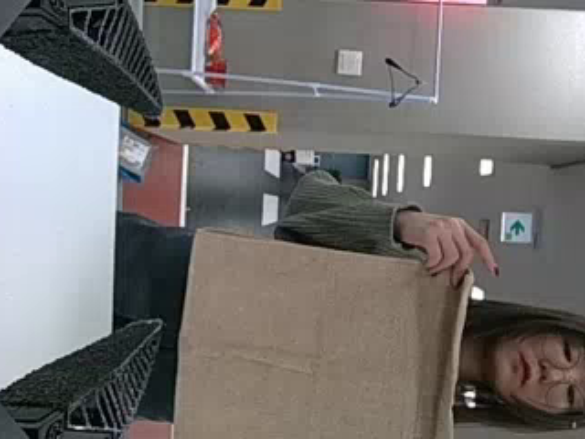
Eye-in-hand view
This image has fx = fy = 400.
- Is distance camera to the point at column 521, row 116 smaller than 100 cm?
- no
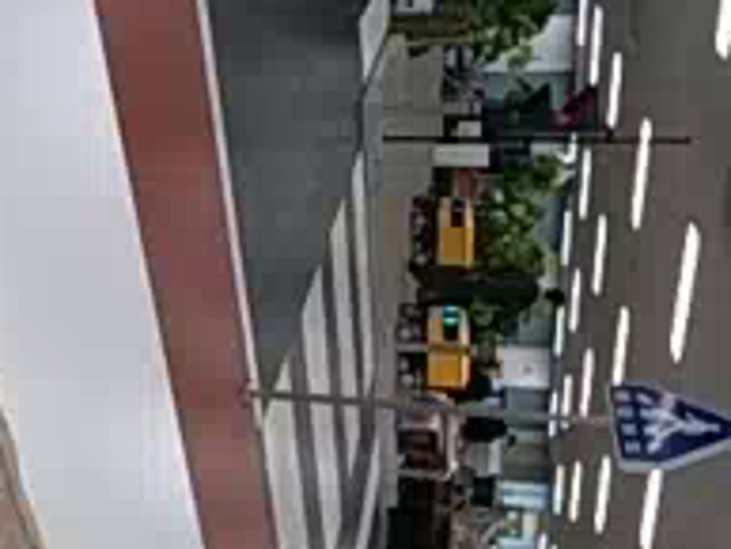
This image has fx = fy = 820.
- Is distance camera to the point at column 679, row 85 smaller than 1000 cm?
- yes
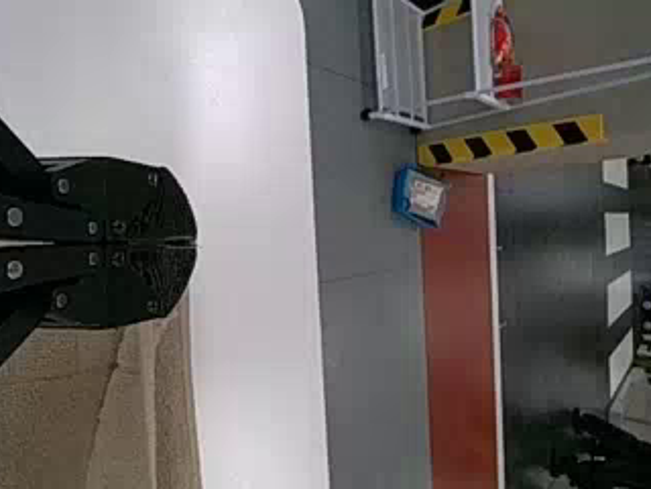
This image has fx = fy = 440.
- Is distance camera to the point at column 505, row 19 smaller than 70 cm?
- no
